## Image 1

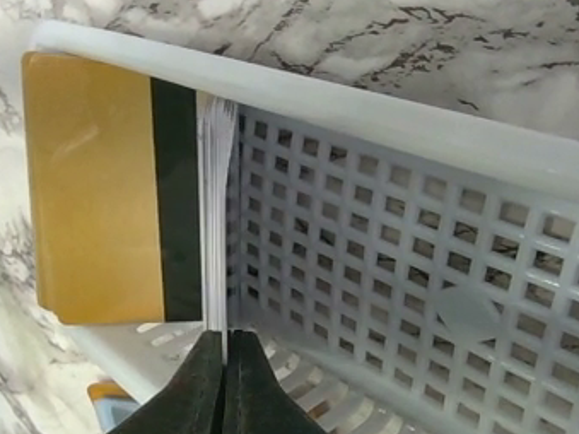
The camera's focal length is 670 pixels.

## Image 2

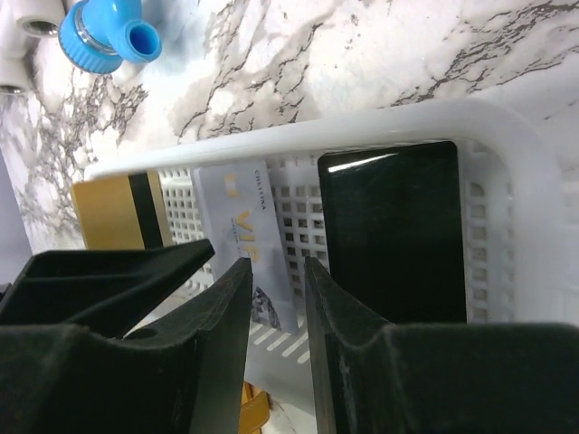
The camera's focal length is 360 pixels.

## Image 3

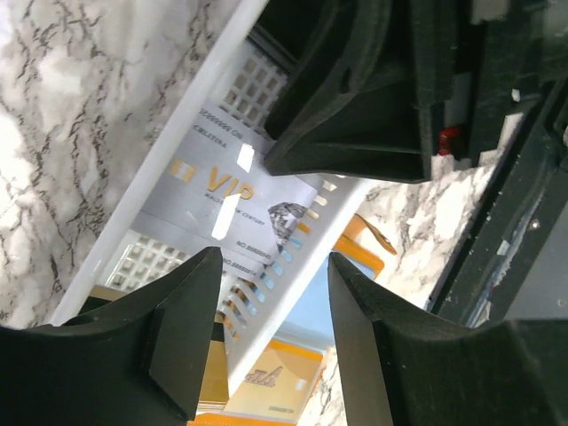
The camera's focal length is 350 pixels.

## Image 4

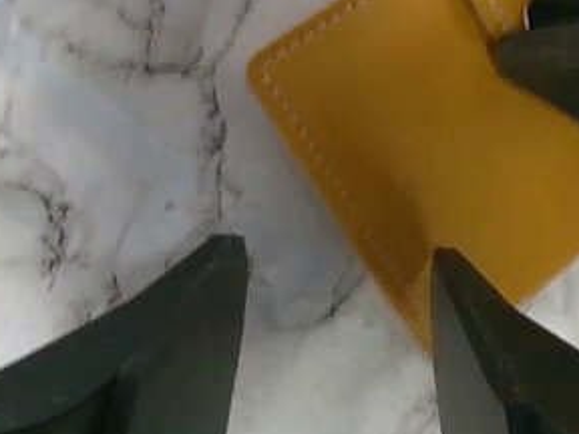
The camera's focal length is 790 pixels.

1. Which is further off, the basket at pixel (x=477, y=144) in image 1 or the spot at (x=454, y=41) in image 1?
the spot at (x=454, y=41) in image 1
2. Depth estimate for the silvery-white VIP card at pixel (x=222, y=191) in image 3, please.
18.5 centimetres
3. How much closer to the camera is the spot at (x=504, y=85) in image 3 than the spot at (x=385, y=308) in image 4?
7.3 centimetres
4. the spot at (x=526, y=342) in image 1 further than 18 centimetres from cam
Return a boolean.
false
